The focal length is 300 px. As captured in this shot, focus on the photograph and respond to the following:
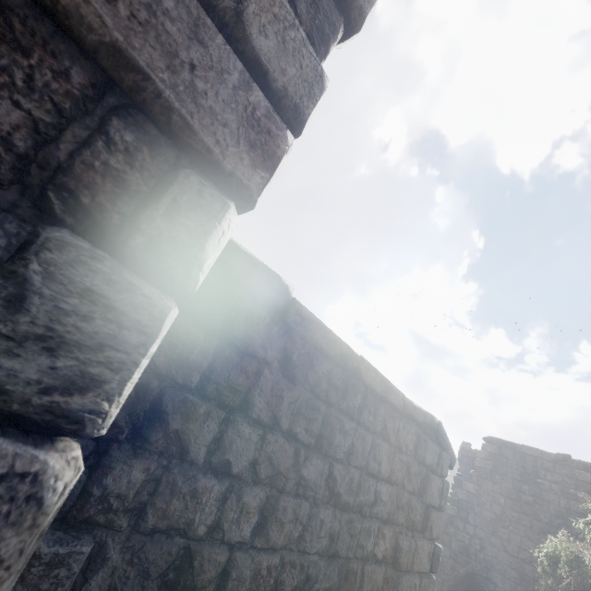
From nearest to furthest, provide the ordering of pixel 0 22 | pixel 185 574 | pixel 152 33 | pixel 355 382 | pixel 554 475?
pixel 0 22 < pixel 152 33 < pixel 185 574 < pixel 355 382 < pixel 554 475

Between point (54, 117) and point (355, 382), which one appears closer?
point (54, 117)

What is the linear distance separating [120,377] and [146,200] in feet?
1.50

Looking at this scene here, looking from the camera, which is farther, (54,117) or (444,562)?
(444,562)

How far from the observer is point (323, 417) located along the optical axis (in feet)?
9.59

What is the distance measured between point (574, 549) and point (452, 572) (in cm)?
721

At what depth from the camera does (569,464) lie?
13000mm

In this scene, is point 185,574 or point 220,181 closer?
point 220,181

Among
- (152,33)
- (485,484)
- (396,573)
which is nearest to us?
(152,33)

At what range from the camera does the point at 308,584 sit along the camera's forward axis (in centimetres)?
266

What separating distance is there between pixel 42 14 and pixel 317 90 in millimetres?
900

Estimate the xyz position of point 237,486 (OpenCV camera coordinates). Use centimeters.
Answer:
(-43, 144, 223)

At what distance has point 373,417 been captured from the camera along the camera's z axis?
139 inches

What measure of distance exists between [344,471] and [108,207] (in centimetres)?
331

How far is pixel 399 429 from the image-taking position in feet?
13.0

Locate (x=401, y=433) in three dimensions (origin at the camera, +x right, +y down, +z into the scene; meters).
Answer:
(1.43, 1.86, 3.99)

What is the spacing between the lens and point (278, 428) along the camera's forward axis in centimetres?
252

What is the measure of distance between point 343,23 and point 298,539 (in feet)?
12.3

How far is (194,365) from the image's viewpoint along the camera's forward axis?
2.03m

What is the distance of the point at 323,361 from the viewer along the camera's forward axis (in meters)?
2.96

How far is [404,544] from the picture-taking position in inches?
149

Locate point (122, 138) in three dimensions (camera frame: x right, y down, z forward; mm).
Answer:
(-447, -404, 762)

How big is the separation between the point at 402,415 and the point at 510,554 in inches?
580
